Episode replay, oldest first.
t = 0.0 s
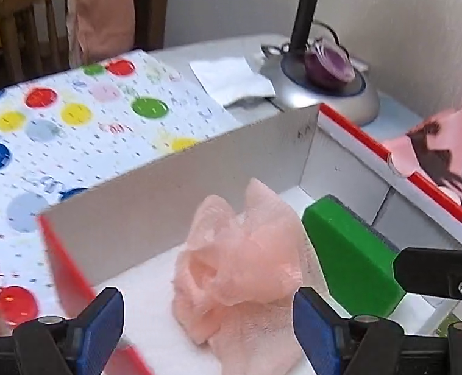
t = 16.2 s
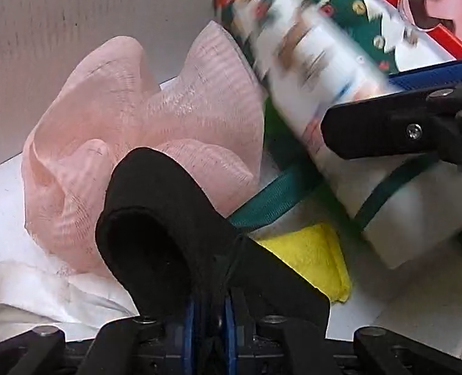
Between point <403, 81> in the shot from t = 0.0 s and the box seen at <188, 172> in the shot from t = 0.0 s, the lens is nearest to the box seen at <188, 172> in the shot from t = 0.0 s.
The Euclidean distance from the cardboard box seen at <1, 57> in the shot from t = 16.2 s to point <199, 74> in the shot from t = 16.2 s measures 9.4 cm.
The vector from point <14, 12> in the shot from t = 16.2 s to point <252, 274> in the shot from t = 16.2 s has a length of 15.0 cm.
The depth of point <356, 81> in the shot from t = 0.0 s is 62.6 cm.
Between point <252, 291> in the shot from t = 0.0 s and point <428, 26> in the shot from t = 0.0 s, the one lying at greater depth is point <428, 26> in the shot from t = 0.0 s.
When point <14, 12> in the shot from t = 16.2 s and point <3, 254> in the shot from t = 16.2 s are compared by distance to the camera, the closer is point <14, 12> in the shot from t = 16.2 s.
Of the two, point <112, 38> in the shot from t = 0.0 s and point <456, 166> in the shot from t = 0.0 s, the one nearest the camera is point <456, 166> in the shot from t = 0.0 s.
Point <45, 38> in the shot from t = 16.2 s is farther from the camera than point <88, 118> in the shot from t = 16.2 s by 2.9 cm.
